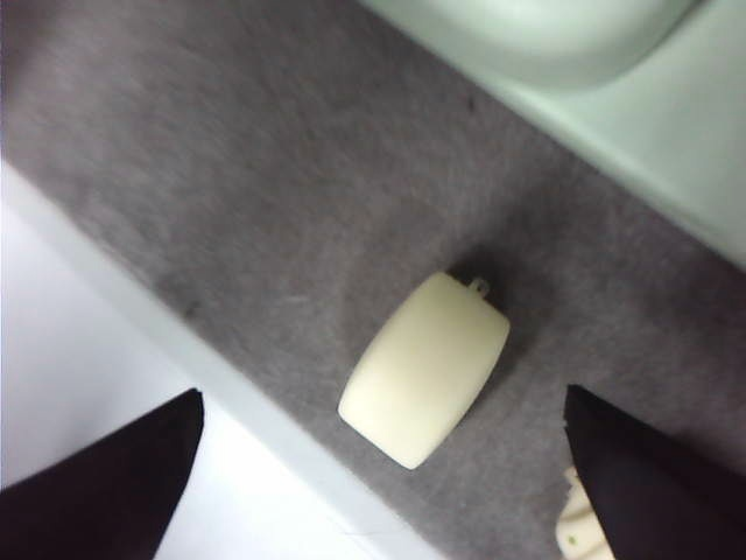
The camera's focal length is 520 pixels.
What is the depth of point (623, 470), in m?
0.096
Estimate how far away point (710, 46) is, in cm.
12.7
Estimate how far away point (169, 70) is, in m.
0.229
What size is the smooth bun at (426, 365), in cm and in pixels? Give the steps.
True size ≈ 7.1 cm
Edge pixels: (370, 441), (488, 285)
Size in the image = √((488 − 370)² + (441 − 285)²) = 196 px
